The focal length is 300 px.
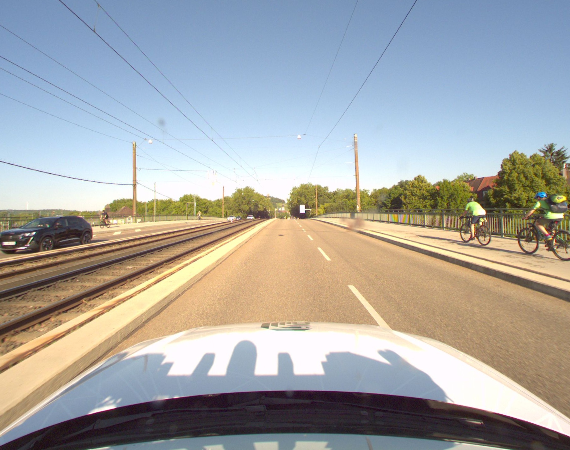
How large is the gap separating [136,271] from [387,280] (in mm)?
5447

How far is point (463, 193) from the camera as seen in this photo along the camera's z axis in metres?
58.7

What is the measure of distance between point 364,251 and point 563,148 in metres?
93.5

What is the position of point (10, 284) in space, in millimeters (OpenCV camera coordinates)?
(-5461, 1148, 5988)

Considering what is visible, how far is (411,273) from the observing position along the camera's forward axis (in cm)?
709

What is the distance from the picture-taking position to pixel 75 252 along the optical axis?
442 inches

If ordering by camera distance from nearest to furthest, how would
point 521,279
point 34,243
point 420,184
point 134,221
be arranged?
point 521,279
point 34,243
point 134,221
point 420,184

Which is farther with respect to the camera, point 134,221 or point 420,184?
point 420,184

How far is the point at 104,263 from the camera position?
8076 millimetres

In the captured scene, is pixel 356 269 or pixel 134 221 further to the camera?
pixel 134 221

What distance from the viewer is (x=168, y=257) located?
9808mm

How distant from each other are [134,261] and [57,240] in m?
7.58

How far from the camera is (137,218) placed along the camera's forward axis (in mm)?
40959

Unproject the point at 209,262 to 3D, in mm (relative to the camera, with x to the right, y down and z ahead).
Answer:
(-1966, 957, 7894)

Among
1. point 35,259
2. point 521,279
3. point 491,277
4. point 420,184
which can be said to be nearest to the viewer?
point 521,279

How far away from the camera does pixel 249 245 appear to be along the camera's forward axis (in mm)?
12791

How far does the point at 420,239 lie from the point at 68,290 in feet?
38.0

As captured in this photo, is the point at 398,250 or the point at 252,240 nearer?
the point at 398,250

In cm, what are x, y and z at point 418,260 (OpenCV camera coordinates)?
(380, 98, 875)

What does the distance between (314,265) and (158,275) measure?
3893 millimetres

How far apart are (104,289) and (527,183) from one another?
72.0m

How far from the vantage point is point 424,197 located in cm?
6491

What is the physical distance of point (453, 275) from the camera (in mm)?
6885
